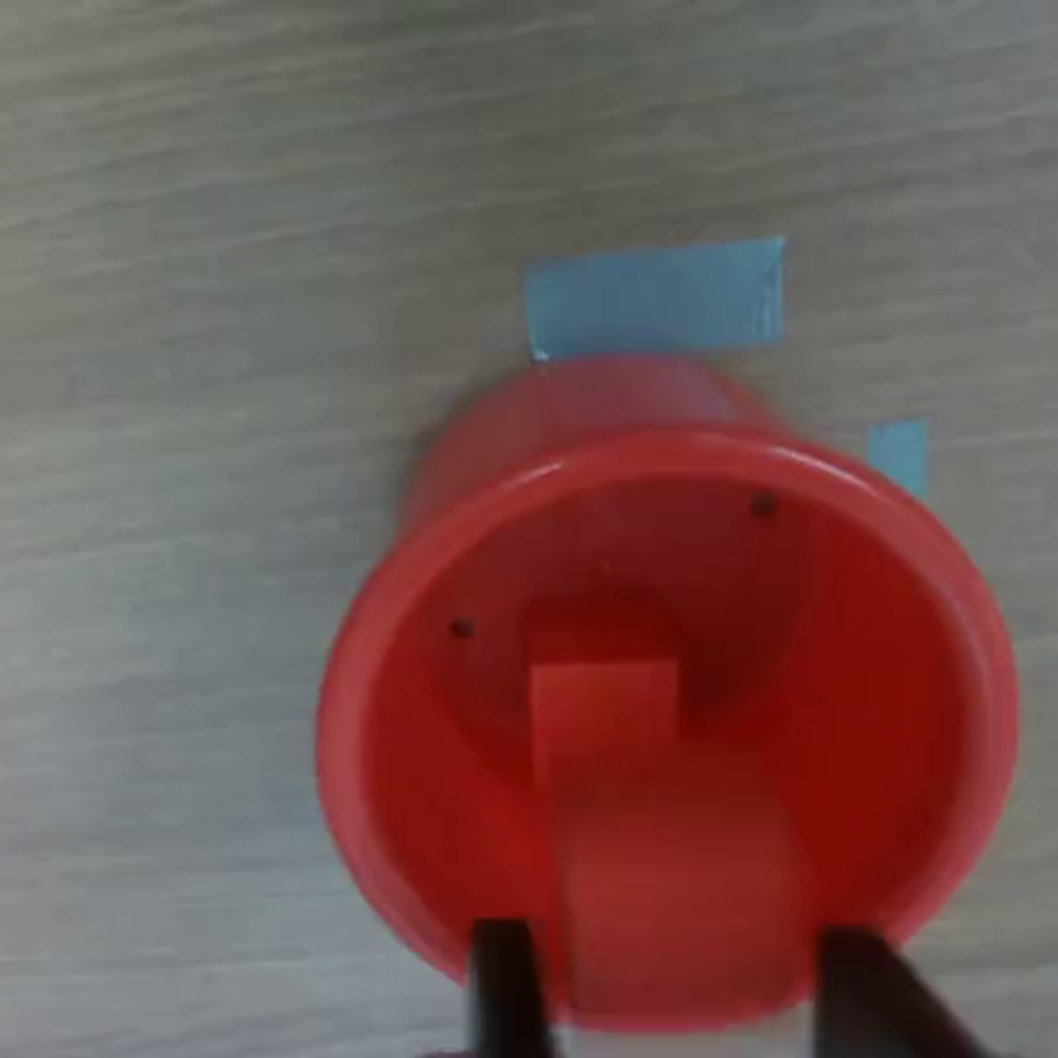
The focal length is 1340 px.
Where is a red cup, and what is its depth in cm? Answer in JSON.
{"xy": [620, 530], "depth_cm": 24.5}
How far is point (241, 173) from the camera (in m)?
0.228
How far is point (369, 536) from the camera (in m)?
0.253
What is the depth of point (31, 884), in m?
0.286
